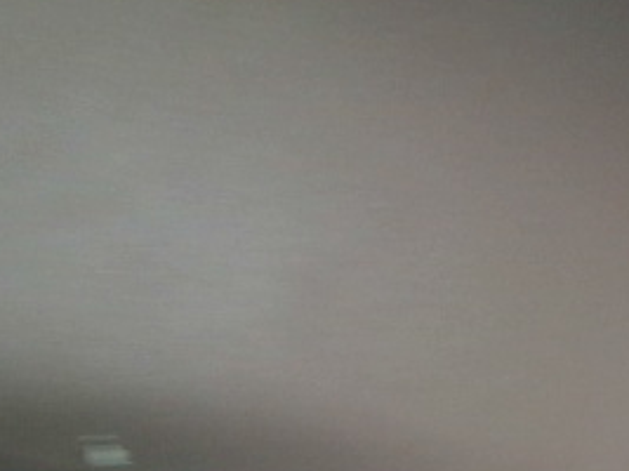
- camera depth of the spot at pixel x=453, y=279: 314 mm
- the spot at pixel x=142, y=135 camera depth: 301 mm
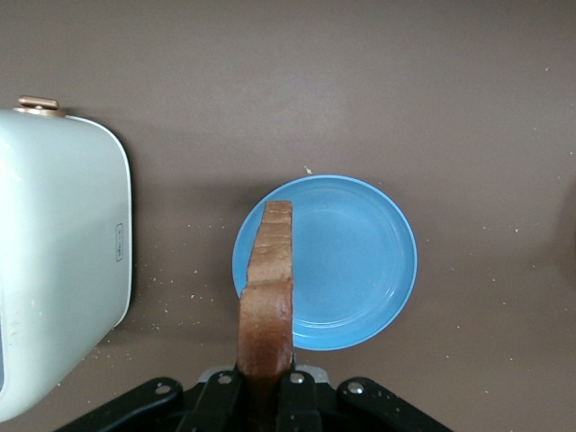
- camera depth of the spot at pixel x=98, y=393: 423 mm
- the spot at pixel x=199, y=143 camera depth: 366 mm
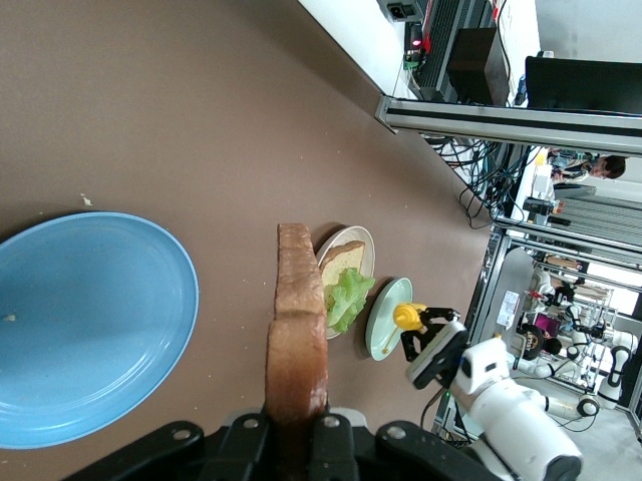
- camera depth of the spot at pixel x=14, y=242: 257 mm
- the spot at pixel x=439, y=255 camera depth: 1153 mm
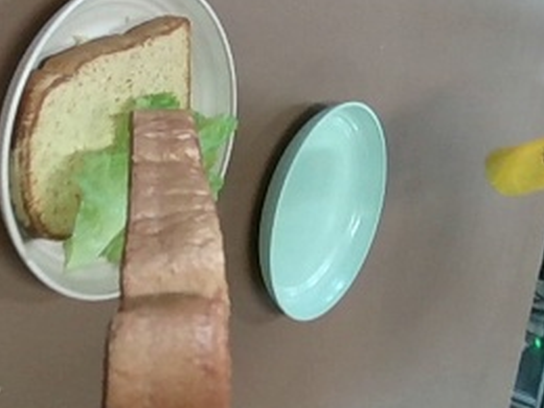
- camera depth of the spot at pixel x=522, y=210: 1390 mm
- the spot at pixel x=143, y=229 camera depth: 158 mm
